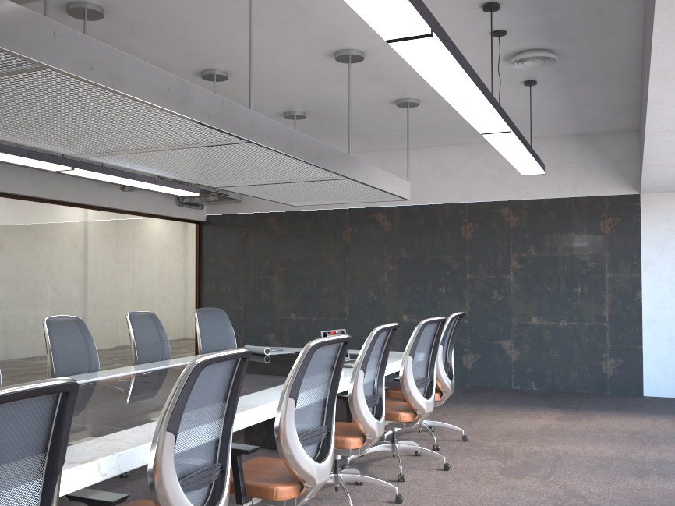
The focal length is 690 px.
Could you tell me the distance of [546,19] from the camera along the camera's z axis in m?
5.11

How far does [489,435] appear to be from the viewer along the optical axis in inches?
252

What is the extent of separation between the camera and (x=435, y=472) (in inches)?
202

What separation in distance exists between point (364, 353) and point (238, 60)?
3097mm

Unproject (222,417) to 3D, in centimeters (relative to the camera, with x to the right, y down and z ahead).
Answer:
(-48, 69, 288)

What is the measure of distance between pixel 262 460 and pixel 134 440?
3.16ft

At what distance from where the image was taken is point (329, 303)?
408 inches

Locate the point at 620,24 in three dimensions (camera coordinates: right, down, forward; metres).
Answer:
(2.13, -1.71, 5.20)

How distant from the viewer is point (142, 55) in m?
5.90

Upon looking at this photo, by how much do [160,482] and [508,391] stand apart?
727 cm

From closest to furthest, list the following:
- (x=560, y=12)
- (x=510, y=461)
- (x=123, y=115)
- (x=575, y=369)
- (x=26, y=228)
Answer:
1. (x=123, y=115)
2. (x=560, y=12)
3. (x=510, y=461)
4. (x=26, y=228)
5. (x=575, y=369)

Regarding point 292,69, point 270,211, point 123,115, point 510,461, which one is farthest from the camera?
point 270,211

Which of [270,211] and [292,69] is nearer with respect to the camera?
[292,69]

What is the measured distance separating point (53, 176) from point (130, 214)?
1537 mm

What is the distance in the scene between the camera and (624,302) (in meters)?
8.74

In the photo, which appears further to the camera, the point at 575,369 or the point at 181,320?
the point at 181,320

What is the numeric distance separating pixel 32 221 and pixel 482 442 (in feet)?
18.7

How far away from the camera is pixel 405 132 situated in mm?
8903

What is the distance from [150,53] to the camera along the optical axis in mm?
5837

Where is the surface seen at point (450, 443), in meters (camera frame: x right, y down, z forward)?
(1.00, 1.68, 6.09)

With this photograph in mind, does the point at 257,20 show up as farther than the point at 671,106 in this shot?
Yes

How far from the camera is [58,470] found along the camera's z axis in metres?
1.96

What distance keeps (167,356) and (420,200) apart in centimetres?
471
